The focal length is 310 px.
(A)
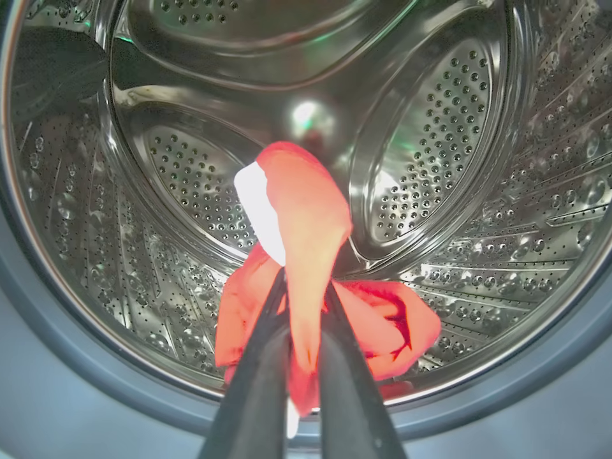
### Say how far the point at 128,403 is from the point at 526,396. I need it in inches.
9.4 inches.

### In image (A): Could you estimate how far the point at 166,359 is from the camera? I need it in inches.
9.2 inches.

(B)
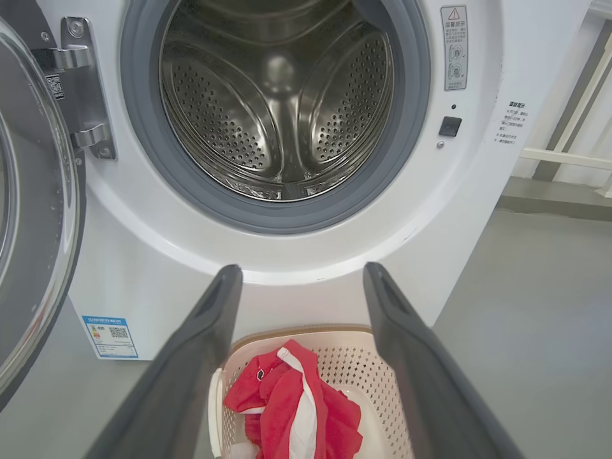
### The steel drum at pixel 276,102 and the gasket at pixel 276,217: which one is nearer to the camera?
The gasket.

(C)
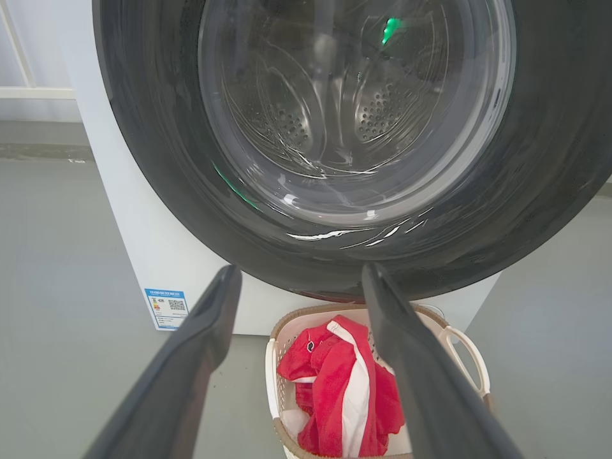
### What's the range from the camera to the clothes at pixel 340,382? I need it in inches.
15.7 inches.

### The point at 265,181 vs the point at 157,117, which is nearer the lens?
The point at 157,117.

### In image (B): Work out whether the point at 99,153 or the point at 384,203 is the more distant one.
The point at 384,203.

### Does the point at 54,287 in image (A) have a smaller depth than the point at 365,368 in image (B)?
Yes.

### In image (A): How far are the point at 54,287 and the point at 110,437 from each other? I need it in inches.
4.2 inches.

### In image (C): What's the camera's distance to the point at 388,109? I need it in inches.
15.6 inches.

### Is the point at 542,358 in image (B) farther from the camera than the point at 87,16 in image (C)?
Yes.

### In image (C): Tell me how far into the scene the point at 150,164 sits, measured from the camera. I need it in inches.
14.7 inches.

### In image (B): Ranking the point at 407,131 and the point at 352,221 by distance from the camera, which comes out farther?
The point at 352,221.

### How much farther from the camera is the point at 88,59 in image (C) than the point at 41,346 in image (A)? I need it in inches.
6.5 inches.

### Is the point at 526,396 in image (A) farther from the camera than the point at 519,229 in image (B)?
No.

